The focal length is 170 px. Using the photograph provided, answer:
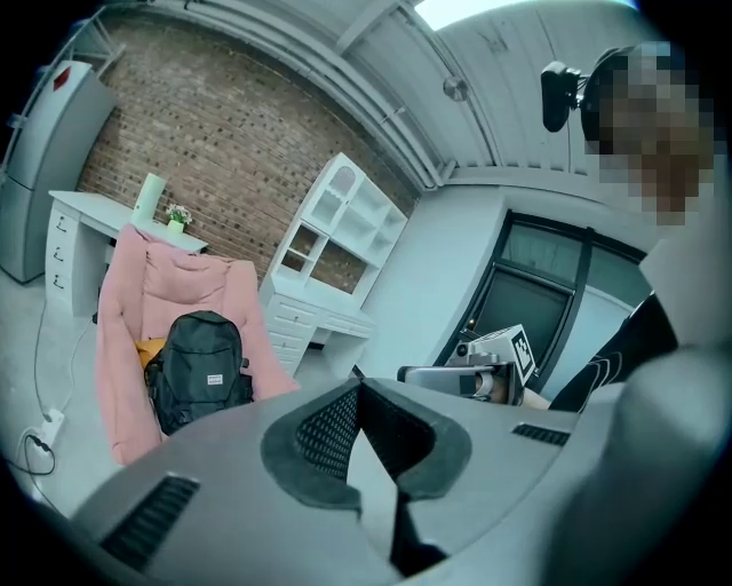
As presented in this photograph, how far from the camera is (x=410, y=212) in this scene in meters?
2.227

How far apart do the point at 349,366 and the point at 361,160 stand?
2.218m

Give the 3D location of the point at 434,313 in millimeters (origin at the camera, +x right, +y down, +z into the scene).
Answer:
(670, 192, 1583)

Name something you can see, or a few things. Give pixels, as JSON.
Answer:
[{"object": "backpack", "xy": [201, 365]}]

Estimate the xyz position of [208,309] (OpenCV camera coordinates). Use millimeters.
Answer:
(-687, 73, 607)

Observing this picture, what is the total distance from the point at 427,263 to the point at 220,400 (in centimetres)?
191.2

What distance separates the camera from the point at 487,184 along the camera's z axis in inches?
60.65

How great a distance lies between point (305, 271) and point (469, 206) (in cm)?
188.5

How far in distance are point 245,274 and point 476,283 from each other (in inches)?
74.01

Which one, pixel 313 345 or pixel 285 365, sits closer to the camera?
pixel 285 365

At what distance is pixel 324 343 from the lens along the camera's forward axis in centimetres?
209.5

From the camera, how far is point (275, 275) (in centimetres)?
128.2

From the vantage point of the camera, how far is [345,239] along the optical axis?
1.570 meters

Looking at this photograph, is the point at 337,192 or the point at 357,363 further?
the point at 357,363

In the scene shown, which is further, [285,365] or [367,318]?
[367,318]

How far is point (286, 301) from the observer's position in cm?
106.1

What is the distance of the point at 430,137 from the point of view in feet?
5.130

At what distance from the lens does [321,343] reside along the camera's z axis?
2.091m
